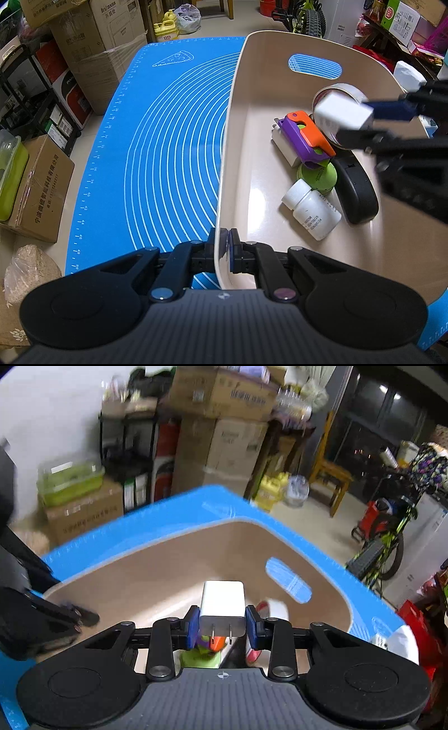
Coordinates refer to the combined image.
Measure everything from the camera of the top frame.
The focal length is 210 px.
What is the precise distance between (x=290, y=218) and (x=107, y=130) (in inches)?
11.95

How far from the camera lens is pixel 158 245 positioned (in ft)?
0.709

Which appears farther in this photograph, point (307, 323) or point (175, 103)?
point (175, 103)

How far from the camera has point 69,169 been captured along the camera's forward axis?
2.524ft

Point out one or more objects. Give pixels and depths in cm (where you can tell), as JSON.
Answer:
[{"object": "beige plastic bin", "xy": [232, 118]}, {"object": "blue silicone mat", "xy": [168, 134], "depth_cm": 28.6}]

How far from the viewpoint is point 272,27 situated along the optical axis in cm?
142.4

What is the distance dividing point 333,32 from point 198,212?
156.3cm

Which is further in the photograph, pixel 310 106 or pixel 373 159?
pixel 310 106

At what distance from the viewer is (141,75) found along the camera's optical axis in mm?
360

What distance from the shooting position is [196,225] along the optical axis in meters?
0.227

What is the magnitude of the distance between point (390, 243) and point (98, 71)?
42.19 inches

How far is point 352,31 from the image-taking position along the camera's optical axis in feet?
3.136

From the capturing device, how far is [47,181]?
2.026ft

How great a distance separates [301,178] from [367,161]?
12.5 centimetres

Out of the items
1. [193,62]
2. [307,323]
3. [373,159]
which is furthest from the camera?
[193,62]

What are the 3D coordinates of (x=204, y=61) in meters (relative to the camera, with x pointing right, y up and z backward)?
(-0.042, 0.246, -0.374)

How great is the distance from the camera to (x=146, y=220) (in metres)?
0.229

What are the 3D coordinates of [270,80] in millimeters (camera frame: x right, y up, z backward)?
(66, 148, -274)
